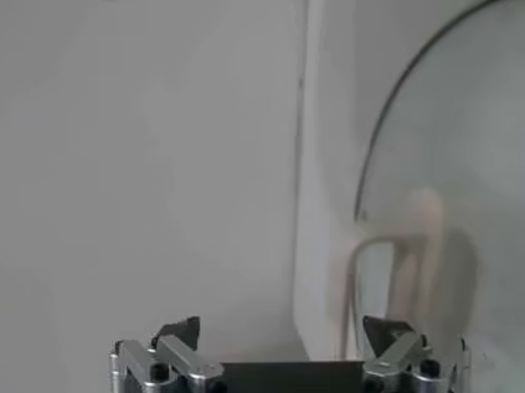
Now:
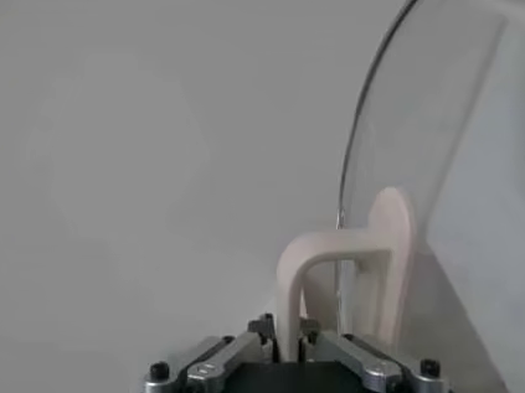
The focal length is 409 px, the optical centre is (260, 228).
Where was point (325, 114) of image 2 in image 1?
[152, 195]
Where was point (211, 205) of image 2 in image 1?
[50, 305]
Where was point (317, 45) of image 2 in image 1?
[126, 128]
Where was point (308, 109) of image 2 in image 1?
[133, 191]
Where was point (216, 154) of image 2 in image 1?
[45, 246]
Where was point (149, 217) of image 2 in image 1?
out of view
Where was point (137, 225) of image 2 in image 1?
out of view
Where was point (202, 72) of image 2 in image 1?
[17, 162]
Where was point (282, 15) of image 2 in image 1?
[86, 104]
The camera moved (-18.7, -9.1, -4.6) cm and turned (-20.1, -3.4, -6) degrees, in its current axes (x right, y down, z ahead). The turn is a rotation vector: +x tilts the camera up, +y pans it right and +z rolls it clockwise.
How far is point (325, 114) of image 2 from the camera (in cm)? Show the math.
Same point in image 1: (152, 195)
Lens distortion: small
Without the rotation = (152, 195) rotated by (20.1, 3.4, 6) degrees = (181, 30)
Parallax in x = 181 - 325 = -144 px
Pixels from centre = 181 - 260 = -79 px
Depth = (focal length * move right - pixels from centre * move ahead) / parallax = (409 * (-18.7) - (-79) * (-4.6)) / (-144) = (-7648.3 - 363.4) / (-144) = -8011.7 / (-144) = 55.6 cm
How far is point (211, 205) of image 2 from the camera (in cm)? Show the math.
Same point in image 1: (50, 305)
Lens distortion: small
Without the rotation = (50, 305) rotated by (20.1, 3.4, 6) degrees = (80, 139)
Parallax in x = 80 - 211 = -131 px
Pixels from centre = 80 - 260 = -180 px
Depth = (focal length * move right - pixels from centre * move ahead) / parallax = (409 * (-18.7) - (-180) * (-4.6)) / (-131) = (-7648.3 - 828) / (-131) = -8476.3 / (-131) = 64.7 cm
